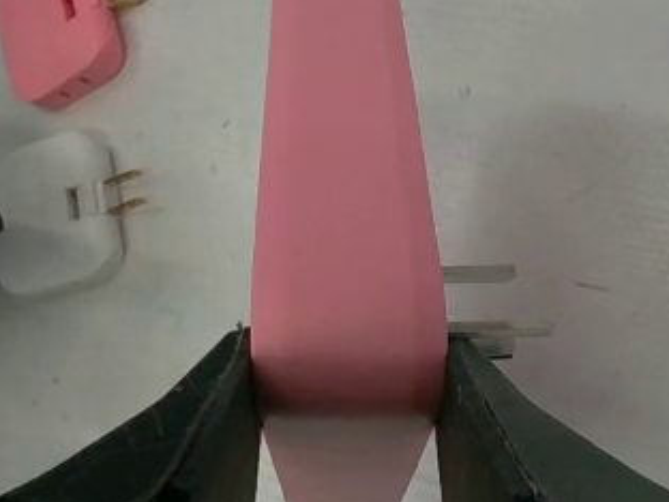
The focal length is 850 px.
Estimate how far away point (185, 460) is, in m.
0.089
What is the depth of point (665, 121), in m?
0.269
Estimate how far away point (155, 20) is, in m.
0.363
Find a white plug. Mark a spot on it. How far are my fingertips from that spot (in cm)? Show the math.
Where the fingertips would meet: at (350, 353), depth ≈ 14.9 cm
White plug: at (52, 189), depth ≈ 35.7 cm
Forward = object depth − fingertip depth = 35.7 − 14.9 = 20.8 cm
Right of the fingertips ≈ -12.8 cm
Down from the fingertips ≈ -4.4 cm
Distance = √(forward² + right² + down²) = √(20.8² + (-12.8)² + (-4.4)²) = 24.8 cm
